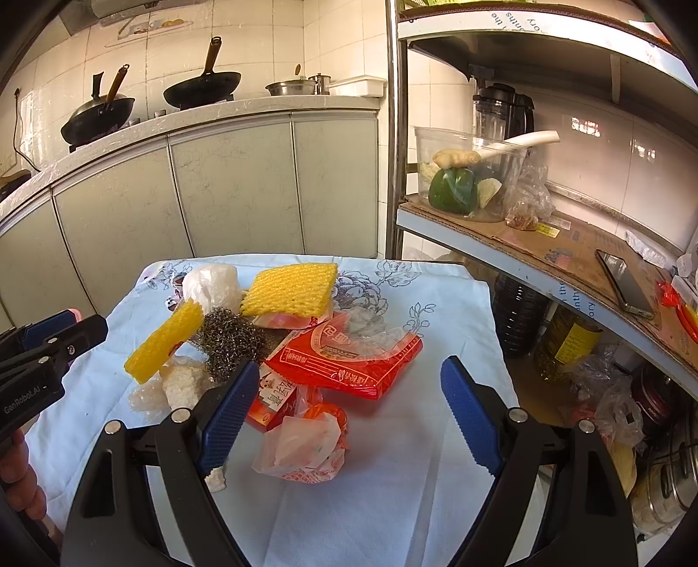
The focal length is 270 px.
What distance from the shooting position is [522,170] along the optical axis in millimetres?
389

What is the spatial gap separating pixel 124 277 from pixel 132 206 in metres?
0.21

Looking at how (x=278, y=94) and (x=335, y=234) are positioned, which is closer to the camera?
(x=278, y=94)

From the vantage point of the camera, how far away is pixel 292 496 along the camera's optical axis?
139 millimetres

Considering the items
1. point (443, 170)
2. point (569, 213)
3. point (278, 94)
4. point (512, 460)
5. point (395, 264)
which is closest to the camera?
point (512, 460)

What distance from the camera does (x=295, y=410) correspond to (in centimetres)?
17.2

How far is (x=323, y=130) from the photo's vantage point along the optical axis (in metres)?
0.81

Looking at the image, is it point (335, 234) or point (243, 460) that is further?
point (335, 234)

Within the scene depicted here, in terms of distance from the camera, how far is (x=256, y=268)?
1.184ft

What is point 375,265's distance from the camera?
13.70 inches

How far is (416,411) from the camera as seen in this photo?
19.4 centimetres

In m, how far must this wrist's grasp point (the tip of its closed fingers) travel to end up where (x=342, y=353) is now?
0.05

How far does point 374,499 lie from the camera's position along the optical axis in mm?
137

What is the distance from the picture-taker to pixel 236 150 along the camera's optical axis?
0.67 meters

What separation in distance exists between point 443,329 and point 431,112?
0.81m

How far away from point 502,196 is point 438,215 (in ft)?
0.43

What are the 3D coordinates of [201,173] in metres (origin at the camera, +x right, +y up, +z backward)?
(-0.426, 0.327, -0.636)

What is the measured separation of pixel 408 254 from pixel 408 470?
3.085 ft

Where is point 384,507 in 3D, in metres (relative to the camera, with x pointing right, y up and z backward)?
(0.022, -0.143, -0.131)

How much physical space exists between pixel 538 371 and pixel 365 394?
698mm

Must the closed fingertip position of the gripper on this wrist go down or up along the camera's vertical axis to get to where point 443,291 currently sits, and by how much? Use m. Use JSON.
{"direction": "up", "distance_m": 0.033}

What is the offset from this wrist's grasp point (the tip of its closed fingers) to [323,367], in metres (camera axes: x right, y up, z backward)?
(-0.018, -0.014, -0.037)

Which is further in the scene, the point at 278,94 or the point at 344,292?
the point at 278,94

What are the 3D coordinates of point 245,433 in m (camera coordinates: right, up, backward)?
(-0.083, -0.115, -0.179)

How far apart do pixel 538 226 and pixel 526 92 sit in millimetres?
413

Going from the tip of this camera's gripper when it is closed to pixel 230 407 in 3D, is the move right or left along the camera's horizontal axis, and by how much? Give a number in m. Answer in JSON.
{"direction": "left", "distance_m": 0.042}

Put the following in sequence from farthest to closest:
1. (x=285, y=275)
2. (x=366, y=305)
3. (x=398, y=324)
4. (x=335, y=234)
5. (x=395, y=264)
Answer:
1. (x=335, y=234)
2. (x=395, y=264)
3. (x=366, y=305)
4. (x=398, y=324)
5. (x=285, y=275)
